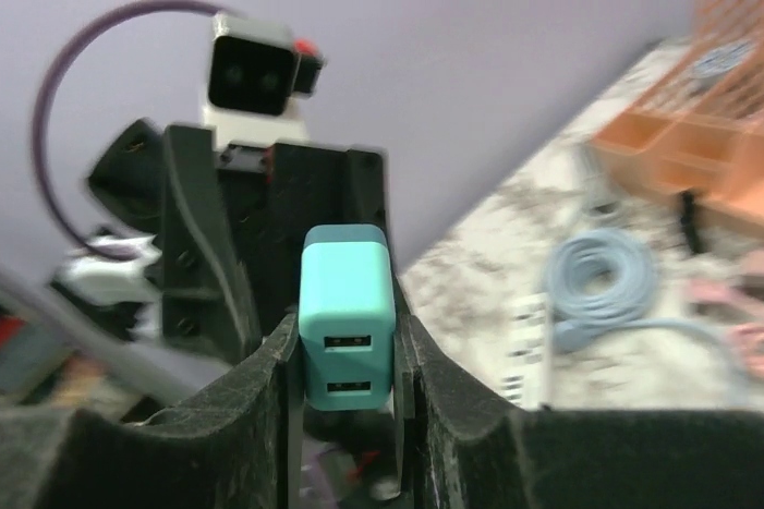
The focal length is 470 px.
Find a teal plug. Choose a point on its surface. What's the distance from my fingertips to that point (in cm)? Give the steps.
Where the fingertips would meet: at (353, 323), depth ~ 14.9 cm
Teal plug: at (347, 316), depth ~ 12.4 cm
Forward = object depth - fingertip depth = 12.4 - 14.9 = -2.5 cm
Right of the fingertips ~ 0.0 cm
Down from the fingertips ~ -0.5 cm
Distance = sqrt(forward**2 + right**2 + down**2) = sqrt((-2.5)**2 + 0.0**2 + (-0.5)**2) = 2.5 cm
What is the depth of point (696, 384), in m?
0.416
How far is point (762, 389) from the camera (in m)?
0.382
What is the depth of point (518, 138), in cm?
83.6
